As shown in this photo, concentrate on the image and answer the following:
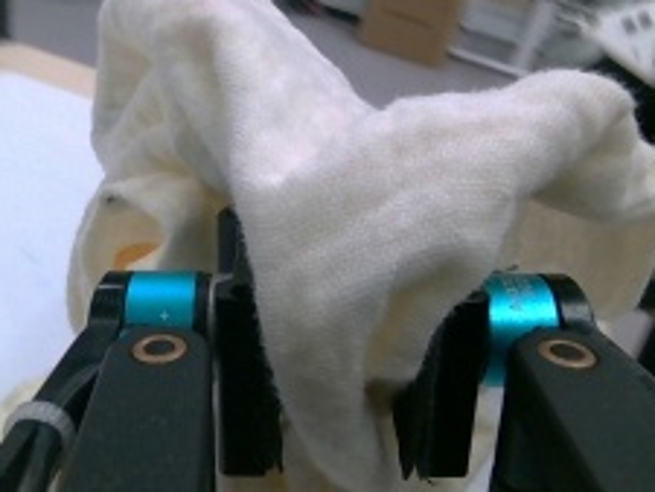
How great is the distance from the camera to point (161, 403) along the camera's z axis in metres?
0.064

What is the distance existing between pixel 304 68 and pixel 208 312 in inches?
1.59

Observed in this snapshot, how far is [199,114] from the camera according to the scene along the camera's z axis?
3.90 inches

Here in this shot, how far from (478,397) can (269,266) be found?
3.8cm

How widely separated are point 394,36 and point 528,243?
3.008 meters

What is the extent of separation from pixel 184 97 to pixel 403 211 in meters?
0.046

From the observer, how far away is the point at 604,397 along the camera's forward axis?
0.070m

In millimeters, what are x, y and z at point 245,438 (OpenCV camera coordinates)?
(-12, 27, 88)

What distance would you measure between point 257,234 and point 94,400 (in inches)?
1.12

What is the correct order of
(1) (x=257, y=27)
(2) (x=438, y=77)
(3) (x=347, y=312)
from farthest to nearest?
1. (2) (x=438, y=77)
2. (1) (x=257, y=27)
3. (3) (x=347, y=312)

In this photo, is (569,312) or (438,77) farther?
(438,77)

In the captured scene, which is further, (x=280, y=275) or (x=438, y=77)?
(x=438, y=77)

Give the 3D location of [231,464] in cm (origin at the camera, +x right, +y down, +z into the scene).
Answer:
(-1.4, 3.1, 8.9)

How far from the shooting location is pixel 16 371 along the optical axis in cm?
27.3

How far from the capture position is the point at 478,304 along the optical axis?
8.5 centimetres

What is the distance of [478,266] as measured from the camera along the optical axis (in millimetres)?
79

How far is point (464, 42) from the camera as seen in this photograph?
11.362 ft

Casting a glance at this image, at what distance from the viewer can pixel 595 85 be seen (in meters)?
0.087

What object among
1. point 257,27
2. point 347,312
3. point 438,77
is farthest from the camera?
point 438,77

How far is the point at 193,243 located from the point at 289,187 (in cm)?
4.8

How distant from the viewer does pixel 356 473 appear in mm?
89

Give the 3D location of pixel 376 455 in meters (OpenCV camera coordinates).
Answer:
(0.007, 0.029, 0.090)

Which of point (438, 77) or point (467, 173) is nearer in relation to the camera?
point (467, 173)
